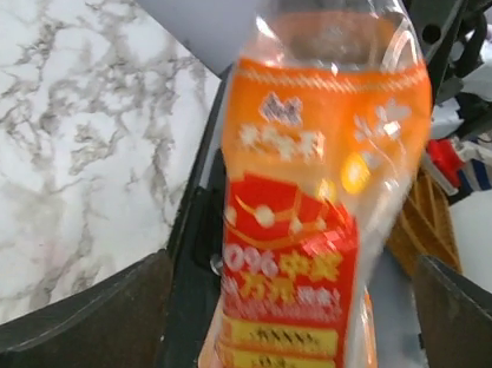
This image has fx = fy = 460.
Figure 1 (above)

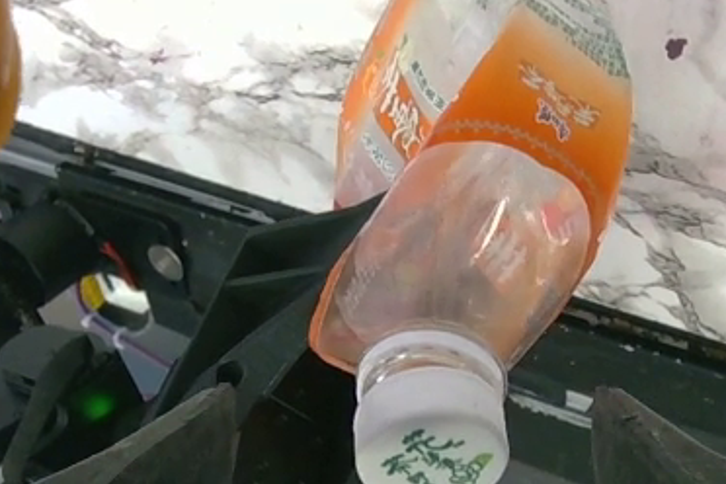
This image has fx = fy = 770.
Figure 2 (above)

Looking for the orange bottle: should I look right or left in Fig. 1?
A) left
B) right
B)
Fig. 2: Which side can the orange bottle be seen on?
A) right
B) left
A)
